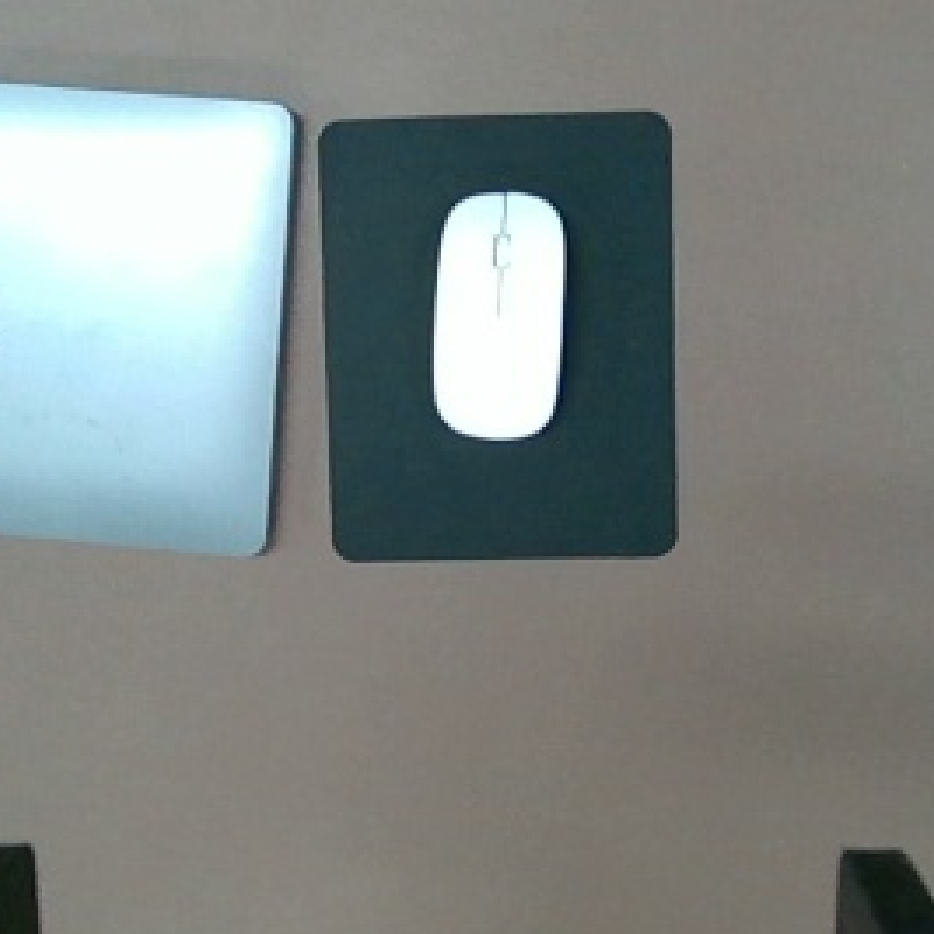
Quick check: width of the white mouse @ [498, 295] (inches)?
2.3 inches.
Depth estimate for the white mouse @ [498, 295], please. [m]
0.623 metres.
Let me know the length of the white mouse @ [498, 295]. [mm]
113 millimetres.
